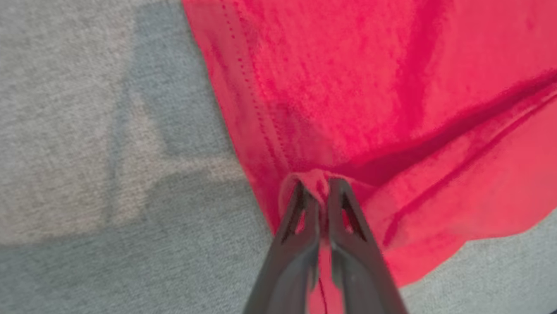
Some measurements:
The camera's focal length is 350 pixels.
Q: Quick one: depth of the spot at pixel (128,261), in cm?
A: That's 13 cm.
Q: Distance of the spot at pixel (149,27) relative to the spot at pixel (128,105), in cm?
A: About 3 cm apart.
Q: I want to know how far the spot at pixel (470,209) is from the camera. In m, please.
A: Its depth is about 0.14 m.
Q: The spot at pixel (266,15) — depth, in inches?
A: About 5 in from the camera.
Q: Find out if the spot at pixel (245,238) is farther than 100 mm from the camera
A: Yes.
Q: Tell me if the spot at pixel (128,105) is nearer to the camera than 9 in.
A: Yes.
